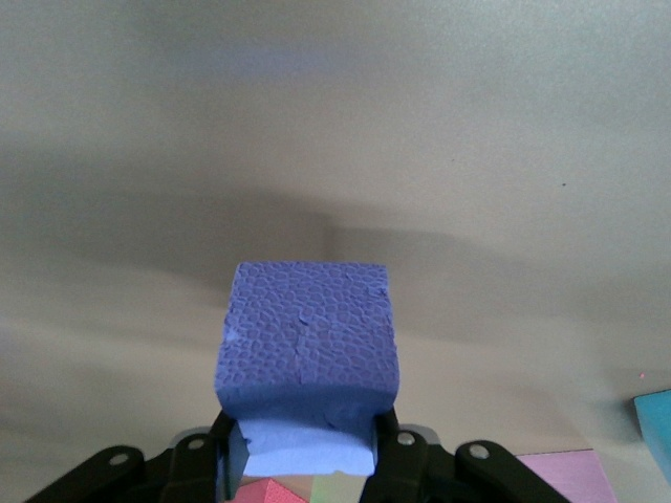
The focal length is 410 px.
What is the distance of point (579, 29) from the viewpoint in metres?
0.150

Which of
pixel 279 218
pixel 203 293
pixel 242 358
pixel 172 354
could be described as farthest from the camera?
pixel 172 354

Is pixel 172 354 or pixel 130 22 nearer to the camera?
pixel 130 22

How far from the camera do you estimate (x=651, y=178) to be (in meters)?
0.181

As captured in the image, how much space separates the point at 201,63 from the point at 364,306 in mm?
120

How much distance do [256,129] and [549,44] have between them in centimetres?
12.3

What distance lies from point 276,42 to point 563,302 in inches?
7.82

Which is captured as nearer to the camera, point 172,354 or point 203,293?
point 203,293

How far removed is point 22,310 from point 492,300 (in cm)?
29.6

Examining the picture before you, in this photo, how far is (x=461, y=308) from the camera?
234mm

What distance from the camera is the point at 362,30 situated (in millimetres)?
156

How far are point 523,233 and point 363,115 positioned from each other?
0.327 feet

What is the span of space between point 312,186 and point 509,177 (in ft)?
0.299

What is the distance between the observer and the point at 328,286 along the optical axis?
0.154 metres

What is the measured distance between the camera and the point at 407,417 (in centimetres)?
30.0

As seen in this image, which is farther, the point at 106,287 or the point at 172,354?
the point at 172,354

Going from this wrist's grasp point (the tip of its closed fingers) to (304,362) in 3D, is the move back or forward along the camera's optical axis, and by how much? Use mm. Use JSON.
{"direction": "back", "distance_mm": 36}

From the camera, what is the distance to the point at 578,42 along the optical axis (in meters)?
0.152

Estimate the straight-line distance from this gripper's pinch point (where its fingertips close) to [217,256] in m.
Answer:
0.101

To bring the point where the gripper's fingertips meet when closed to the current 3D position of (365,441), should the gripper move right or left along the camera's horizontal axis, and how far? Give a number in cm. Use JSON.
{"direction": "right", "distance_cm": 2.0}

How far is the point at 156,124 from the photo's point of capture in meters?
0.183

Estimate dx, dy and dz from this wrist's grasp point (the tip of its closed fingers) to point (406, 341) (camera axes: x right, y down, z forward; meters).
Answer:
(0.053, -0.005, 0.089)

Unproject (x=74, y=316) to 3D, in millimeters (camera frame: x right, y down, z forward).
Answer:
(-172, 42, 263)

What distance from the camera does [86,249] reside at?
0.229 metres

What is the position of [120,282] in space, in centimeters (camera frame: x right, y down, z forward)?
(-13.1, 1.8, 24.2)

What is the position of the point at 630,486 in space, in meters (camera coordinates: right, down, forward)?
(0.243, 0.194, 0.335)

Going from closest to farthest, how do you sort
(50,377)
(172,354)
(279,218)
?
(279,218)
(172,354)
(50,377)
